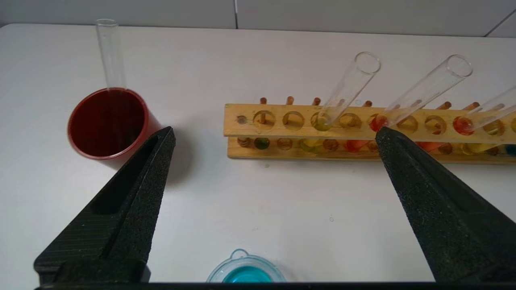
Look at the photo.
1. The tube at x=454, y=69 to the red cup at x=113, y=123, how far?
0.346 m
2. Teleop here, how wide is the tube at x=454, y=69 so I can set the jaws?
0.019 m
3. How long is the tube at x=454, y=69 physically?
0.106 m
